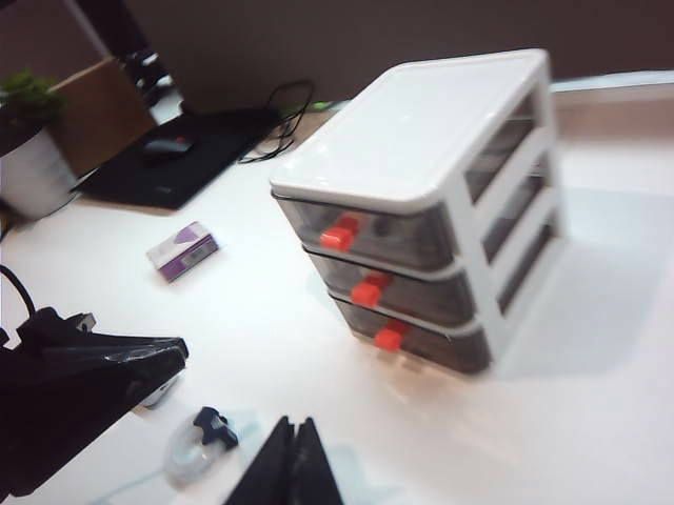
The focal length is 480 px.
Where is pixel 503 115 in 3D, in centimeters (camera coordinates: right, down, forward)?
(9.4, -8.0, 28.2)

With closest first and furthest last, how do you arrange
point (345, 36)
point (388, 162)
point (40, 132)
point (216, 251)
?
point (388, 162) → point (216, 251) → point (345, 36) → point (40, 132)

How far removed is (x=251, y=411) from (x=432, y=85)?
0.29 m

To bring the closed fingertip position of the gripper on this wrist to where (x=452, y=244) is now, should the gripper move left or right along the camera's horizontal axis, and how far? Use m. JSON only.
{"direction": "right", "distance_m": 0.069}

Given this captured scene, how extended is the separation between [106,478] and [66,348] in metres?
0.21

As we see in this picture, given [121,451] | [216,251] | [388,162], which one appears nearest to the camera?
[388,162]

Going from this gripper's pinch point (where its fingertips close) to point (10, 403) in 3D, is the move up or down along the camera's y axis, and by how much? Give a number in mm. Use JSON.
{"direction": "down", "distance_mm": 30}

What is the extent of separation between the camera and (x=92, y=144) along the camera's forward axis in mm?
1047

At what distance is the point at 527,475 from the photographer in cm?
27.7

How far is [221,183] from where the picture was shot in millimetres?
763

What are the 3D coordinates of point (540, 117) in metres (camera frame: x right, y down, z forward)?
(0.133, -0.090, 0.324)

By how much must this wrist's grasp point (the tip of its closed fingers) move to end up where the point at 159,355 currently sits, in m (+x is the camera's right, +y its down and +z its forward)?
(-0.080, 0.013, 0.137)

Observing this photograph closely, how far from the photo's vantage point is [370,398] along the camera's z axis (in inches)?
13.98

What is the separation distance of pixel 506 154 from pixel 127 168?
31.09 inches

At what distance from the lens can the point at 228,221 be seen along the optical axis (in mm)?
656

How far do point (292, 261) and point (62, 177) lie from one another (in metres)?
0.68

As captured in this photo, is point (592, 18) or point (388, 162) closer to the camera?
point (388, 162)

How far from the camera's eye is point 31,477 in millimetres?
213

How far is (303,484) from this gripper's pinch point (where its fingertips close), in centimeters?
1.7

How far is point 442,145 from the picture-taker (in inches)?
10.75

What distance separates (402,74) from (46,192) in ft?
2.73

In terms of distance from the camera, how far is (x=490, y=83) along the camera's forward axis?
0.31m

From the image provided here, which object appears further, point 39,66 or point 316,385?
point 39,66

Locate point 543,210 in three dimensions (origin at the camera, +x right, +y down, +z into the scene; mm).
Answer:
(149, -30, 356)

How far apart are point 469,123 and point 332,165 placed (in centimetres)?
8.6

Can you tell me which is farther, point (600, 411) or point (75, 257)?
point (75, 257)

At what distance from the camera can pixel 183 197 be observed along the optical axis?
2.452ft
